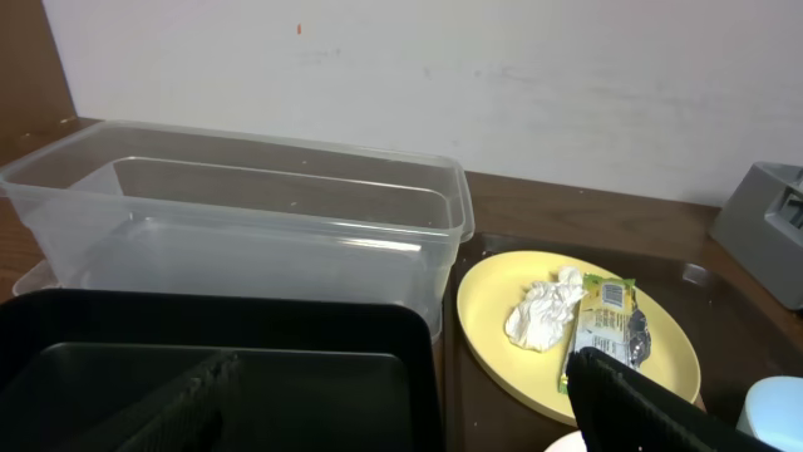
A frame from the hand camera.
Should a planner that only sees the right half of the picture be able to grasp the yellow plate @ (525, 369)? Yes.
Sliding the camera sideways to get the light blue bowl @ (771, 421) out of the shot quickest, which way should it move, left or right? Left.
